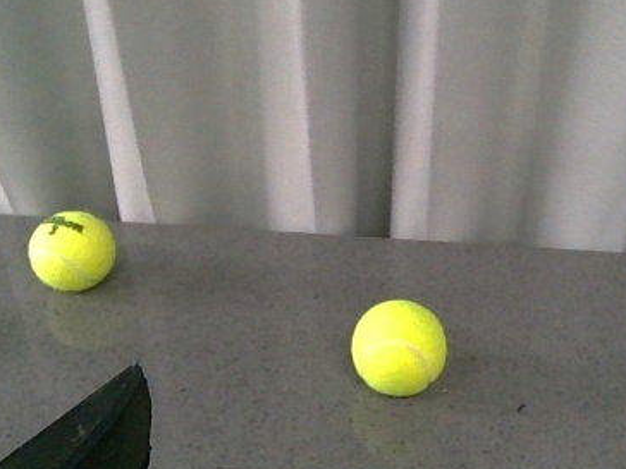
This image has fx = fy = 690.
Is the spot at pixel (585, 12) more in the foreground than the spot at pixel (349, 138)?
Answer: yes
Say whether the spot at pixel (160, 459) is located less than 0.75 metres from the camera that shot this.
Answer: yes
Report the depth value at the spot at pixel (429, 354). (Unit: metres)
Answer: The depth is 0.468 metres.
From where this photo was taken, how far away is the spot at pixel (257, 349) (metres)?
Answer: I'd say 0.548 metres.
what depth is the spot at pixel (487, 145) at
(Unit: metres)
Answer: Depth: 0.652 metres.
